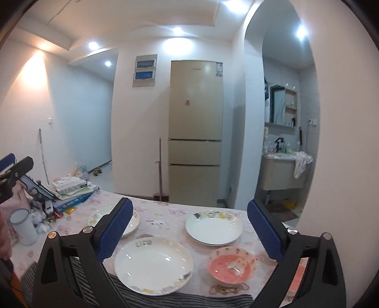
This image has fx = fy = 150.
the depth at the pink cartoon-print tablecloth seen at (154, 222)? about 0.50 metres
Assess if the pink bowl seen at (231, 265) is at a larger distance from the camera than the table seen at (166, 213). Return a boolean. false
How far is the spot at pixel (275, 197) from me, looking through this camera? about 2.03 metres
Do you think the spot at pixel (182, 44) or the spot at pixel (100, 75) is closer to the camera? the spot at pixel (182, 44)
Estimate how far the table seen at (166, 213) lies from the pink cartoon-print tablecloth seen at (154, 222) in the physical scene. about 0.08 metres
